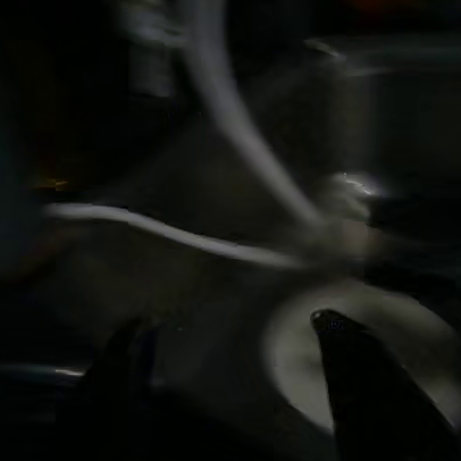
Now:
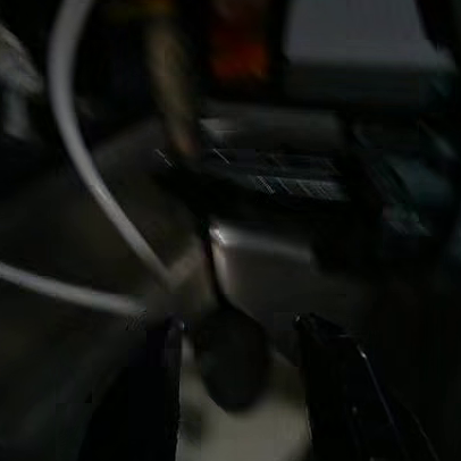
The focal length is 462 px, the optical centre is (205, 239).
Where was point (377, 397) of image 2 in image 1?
on the gripper
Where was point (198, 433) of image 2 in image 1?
hidden
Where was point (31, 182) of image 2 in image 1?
[173, 139]
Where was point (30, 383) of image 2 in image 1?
[178, 330]
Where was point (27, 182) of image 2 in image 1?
[170, 139]
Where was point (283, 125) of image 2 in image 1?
[437, 60]
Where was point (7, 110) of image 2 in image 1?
[149, 69]
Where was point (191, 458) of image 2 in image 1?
hidden
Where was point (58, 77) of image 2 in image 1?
[201, 30]
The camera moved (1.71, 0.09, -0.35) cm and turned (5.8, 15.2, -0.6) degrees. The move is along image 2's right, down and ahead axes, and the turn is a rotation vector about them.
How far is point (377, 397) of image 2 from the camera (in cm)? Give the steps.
Match in image 1: it moves with the camera, so can't triangulate
Depth by eye ≈ 7.7 cm
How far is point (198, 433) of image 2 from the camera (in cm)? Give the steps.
Match in image 1: hidden, so can't triangulate
Depth by eye ≈ 42.6 cm
